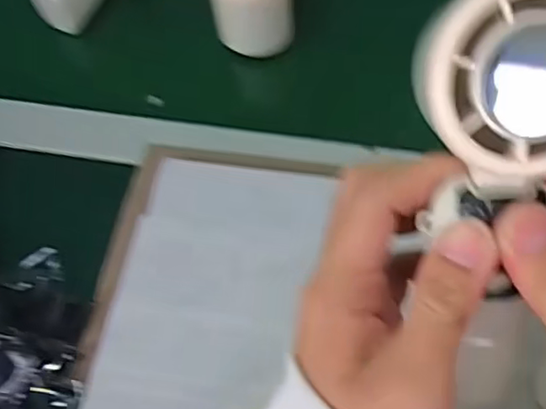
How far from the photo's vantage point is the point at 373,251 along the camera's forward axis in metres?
0.212

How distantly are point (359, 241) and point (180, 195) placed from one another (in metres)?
0.247

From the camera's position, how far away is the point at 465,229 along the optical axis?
191 mm

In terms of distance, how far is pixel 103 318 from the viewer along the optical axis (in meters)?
0.397

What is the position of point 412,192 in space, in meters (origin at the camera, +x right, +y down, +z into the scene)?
(0.049, -0.003, 0.211)

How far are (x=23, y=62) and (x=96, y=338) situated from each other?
56.8 cm

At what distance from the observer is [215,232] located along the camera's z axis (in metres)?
0.440

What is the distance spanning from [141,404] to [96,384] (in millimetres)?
31

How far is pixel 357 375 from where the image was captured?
197 mm

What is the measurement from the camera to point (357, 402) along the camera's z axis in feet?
0.638

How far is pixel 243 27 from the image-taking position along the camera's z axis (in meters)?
0.494

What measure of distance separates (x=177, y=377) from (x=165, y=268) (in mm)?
74

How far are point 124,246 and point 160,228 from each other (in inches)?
1.05

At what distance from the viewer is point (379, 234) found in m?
0.211

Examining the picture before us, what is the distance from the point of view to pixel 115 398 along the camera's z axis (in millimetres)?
377

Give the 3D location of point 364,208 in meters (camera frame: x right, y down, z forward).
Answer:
(0.033, 0.003, 0.214)

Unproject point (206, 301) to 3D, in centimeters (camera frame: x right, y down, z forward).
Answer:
(-4.4, 7.0, 42.4)
